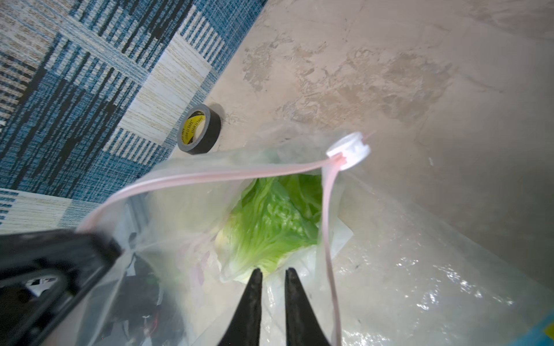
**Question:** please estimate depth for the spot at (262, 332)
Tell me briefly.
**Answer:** The camera is separated from the spot at (262, 332) by 25.1cm.

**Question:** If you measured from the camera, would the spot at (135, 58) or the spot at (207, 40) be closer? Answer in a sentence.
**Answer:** Checking the spot at (135, 58) against the spot at (207, 40), the one with less depth is the spot at (135, 58).

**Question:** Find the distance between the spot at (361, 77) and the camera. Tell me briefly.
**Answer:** The camera is separated from the spot at (361, 77) by 28.5cm.

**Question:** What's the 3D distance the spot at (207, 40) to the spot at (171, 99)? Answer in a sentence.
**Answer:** Going straight from the spot at (207, 40) to the spot at (171, 99) covers 17.0cm.

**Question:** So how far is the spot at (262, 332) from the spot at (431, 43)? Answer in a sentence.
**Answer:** distance from the spot at (262, 332) to the spot at (431, 43) is roughly 41.0cm

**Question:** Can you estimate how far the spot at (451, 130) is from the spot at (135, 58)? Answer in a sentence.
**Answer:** As the crow flies, the spot at (135, 58) to the spot at (451, 130) is 58.0cm.

